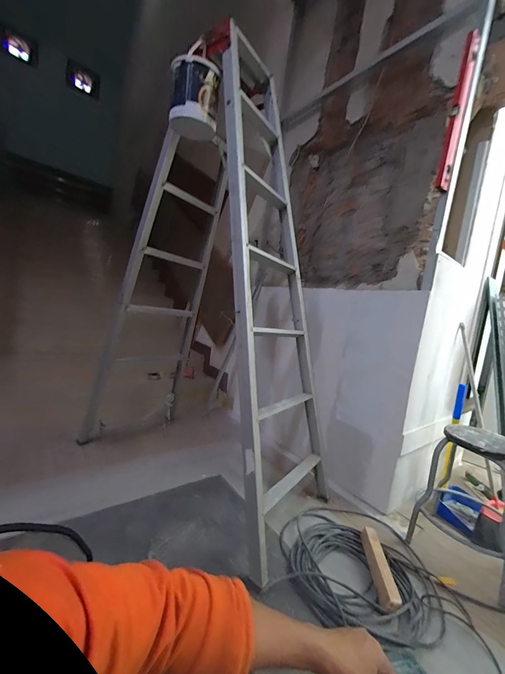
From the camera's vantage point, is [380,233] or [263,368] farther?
[263,368]

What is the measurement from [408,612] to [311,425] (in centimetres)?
64.3

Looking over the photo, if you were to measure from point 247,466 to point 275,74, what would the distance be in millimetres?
2593

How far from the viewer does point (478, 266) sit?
4.866 feet

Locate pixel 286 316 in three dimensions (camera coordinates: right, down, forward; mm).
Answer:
(219, -132, 1797)

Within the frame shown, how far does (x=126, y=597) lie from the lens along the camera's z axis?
0.269 m

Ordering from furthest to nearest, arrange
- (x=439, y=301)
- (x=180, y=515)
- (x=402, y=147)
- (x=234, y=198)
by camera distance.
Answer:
(x=402, y=147) → (x=439, y=301) → (x=180, y=515) → (x=234, y=198)

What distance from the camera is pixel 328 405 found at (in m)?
1.509

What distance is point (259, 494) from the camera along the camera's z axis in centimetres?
89.1

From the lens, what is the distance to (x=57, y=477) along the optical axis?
1.203 meters

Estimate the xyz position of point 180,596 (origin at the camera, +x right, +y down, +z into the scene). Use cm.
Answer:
(-8.4, 30.2, 32.6)

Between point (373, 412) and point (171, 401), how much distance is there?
1.223 m

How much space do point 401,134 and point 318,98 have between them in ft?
2.405

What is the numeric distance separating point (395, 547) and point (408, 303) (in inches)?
38.68

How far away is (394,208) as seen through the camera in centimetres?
151.3

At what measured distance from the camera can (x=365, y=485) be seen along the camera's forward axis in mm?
1300

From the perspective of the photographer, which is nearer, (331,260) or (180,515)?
(180,515)

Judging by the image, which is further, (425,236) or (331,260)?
(331,260)

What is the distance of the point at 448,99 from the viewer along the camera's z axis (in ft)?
4.131

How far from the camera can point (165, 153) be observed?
1230mm

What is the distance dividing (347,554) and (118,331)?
1414mm

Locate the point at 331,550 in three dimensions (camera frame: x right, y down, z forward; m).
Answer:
(0.286, 0.775, 1.019)

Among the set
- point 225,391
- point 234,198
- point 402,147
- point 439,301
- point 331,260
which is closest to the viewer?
point 234,198
